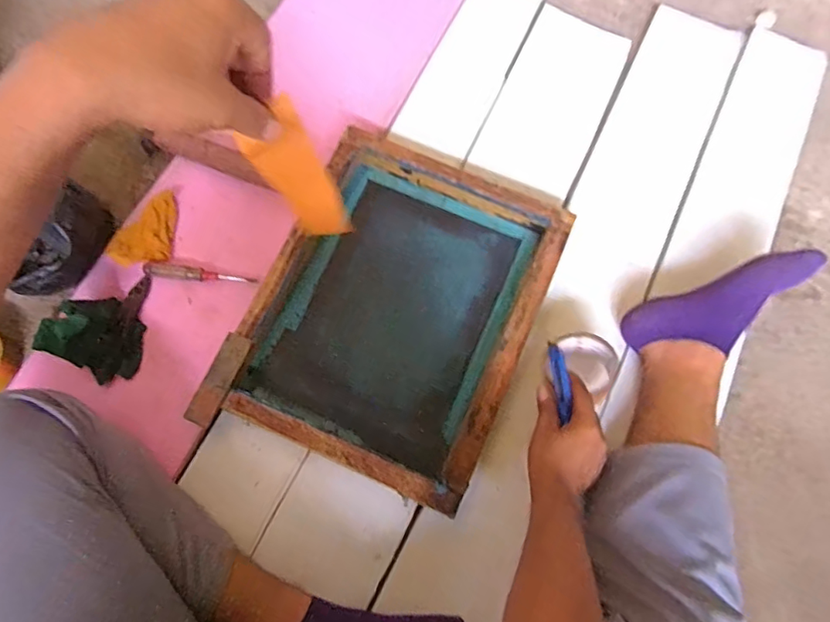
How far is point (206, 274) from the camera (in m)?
0.773
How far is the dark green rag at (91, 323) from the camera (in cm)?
76.5
